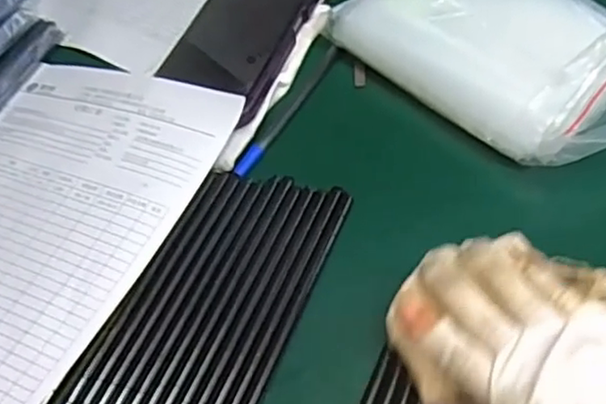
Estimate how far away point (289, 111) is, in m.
0.415
